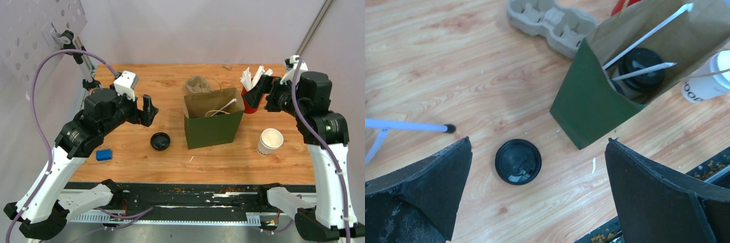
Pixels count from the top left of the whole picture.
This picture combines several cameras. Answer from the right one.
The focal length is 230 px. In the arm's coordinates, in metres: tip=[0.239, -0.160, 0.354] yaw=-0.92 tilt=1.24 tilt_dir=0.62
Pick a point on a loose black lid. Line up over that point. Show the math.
Loose black lid: at (518, 161)
Going straight down, the gripper lands at: (521, 181)
Error right in the picture ≈ -0.007 m
Error up in the picture ≈ 0.038 m
Picture right, in the arm's axes = (cos(yaw), sin(yaw)) = (cos(-0.92), sin(-0.92)) = (0.606, -0.796)
Picture up, in the arm's axes = (-sin(yaw), cos(yaw)) = (0.796, 0.606)
Move = error right · picture right + error up · picture up = -0.007 · (0.606, -0.796) + 0.038 · (0.796, 0.606) = (0.026, 0.029) m
New position = tip + move = (0.239, -0.160) + (0.026, 0.029) = (0.265, -0.131) m
Distance to move = √(0.026² + 0.029²) = 0.039 m
Lined up to begin with (within 0.02 m)? 0.039 ≥ 0.02, so no
